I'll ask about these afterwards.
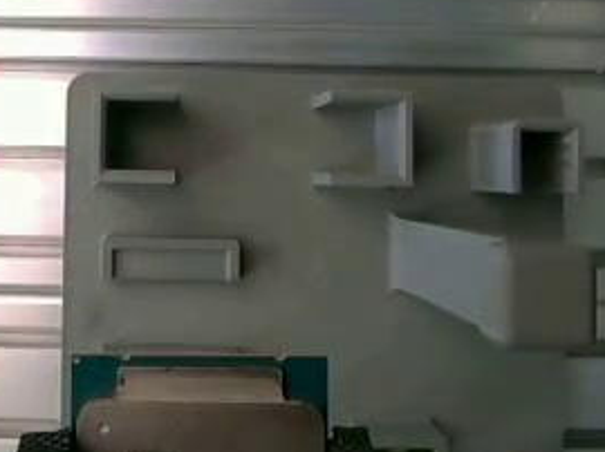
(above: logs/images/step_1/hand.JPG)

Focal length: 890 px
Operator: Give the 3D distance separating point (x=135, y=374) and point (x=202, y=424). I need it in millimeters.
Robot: 19
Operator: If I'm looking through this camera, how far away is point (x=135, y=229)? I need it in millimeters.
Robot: 384
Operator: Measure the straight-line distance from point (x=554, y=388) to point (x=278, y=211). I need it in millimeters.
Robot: 142
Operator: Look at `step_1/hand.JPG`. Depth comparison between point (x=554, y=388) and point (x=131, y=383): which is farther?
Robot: point (x=554, y=388)
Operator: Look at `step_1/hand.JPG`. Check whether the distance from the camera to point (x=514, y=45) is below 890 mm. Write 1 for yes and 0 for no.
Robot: 1
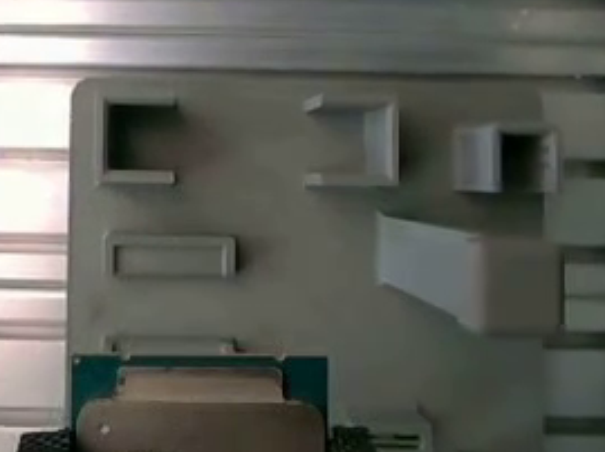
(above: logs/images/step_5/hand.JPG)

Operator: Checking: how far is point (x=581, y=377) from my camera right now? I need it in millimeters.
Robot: 449
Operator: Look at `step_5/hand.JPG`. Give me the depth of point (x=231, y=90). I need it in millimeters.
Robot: 408
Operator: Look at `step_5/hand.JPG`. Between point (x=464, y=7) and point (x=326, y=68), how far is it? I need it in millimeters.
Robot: 72
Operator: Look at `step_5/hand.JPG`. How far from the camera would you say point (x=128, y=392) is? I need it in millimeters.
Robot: 157
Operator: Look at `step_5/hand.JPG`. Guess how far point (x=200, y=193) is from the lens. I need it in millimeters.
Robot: 408
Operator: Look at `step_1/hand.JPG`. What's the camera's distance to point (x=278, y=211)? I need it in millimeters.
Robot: 394
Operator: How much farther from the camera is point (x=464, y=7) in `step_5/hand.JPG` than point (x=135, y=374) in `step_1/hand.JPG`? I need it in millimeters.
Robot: 263
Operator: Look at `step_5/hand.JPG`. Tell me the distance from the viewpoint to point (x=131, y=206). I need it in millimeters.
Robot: 403
